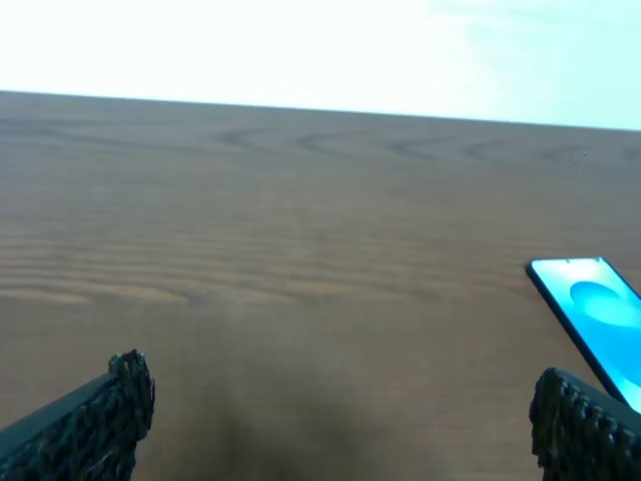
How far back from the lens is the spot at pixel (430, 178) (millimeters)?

466 millimeters

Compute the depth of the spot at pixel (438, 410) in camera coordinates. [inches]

9.9 inches

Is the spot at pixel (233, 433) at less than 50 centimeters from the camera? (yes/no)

yes

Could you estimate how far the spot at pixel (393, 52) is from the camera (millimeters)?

547 millimeters

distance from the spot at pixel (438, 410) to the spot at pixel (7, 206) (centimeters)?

37.2 centimeters

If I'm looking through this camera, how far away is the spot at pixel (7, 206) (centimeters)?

36.9 centimeters

